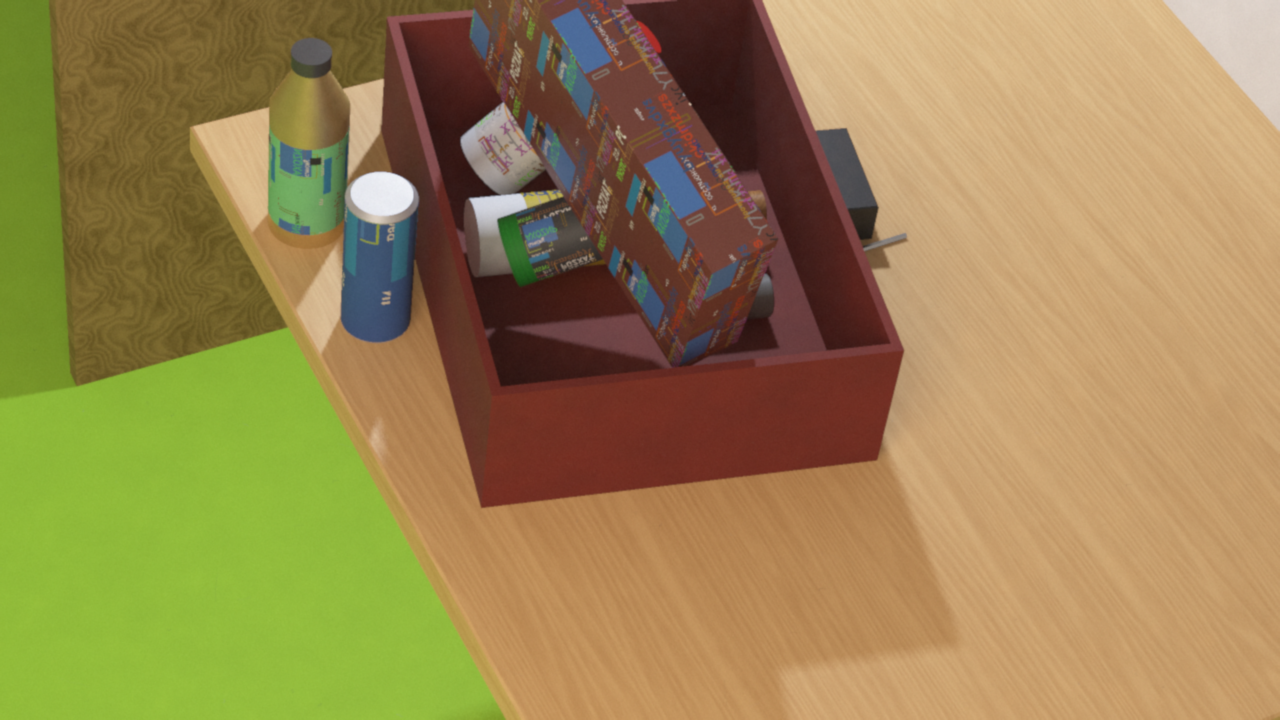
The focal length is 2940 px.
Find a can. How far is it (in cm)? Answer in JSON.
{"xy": [378, 257], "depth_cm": 213.5}
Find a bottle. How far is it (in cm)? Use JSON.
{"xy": [308, 150], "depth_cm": 219.2}
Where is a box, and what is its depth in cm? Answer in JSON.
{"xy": [631, 165], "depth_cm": 199.0}
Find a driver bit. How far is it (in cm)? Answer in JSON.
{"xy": [885, 241], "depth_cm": 233.3}
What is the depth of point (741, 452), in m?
2.133
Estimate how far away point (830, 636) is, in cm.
206.2
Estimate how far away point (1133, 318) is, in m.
2.308
